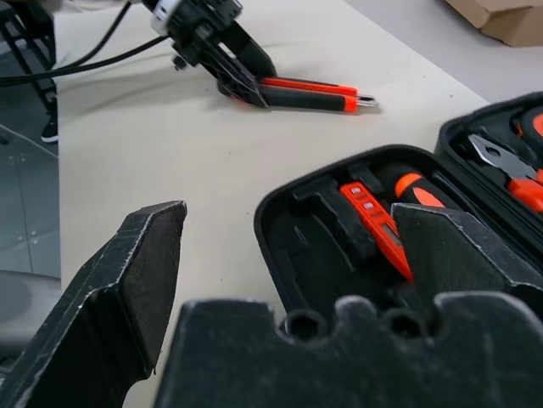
Q1. Compute the depth of the point at x=351, y=103 in camera coordinates.
A) 18.5cm
B) 30.3cm
A1. B)

Q2. distance camera the point at x=227, y=71
A) 30.0cm
B) 108.8cm
C) 57.1cm
D) 15.7cm
A2. A)

Q3. Let me know the depth of the point at x=374, y=121.
A) 29.4cm
B) 15.1cm
A3. A)

Q4. Camera-wise, the point at x=275, y=229 or the point at x=211, y=182, which is closer?
A) the point at x=275, y=229
B) the point at x=211, y=182
A4. A)

Q5. distance camera the point at x=422, y=157
A) 23.4cm
B) 15.5cm
A5. A)

